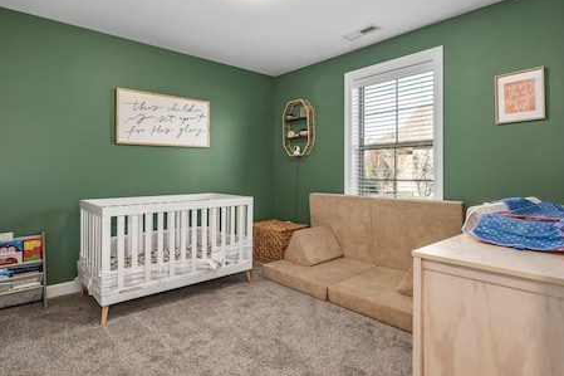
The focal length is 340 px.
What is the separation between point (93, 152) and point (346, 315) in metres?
2.55

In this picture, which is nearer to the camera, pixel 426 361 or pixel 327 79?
pixel 426 361

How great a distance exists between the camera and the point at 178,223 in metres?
2.66

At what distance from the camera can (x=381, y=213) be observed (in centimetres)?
321

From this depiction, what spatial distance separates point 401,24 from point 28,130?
129 inches

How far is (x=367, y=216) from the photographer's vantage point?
331 cm

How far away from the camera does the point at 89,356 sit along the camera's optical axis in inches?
74.9

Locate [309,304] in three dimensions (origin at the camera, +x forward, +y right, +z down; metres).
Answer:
(2.69, 0.20, 0.90)

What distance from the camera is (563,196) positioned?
7.98ft

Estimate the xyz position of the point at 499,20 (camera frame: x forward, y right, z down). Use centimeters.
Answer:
(263, 165, -128)

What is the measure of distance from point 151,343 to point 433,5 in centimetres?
315

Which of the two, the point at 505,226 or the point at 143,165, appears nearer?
the point at 505,226

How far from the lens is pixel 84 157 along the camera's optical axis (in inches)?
115

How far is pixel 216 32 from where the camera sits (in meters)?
3.03

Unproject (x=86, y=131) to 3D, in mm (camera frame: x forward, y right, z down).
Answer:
(2902, -1774, -514)

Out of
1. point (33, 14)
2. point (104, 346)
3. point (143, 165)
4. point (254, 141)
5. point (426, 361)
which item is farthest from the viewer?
point (254, 141)

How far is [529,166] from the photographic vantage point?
2.56 meters

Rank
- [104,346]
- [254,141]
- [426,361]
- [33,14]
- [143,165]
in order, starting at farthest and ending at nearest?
[254,141] > [143,165] > [33,14] > [104,346] > [426,361]

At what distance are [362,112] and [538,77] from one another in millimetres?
1530

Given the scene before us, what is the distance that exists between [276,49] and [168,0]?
1358 millimetres

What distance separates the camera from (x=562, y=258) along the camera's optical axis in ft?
3.83

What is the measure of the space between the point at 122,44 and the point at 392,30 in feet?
8.34

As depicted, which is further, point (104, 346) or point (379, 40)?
point (379, 40)
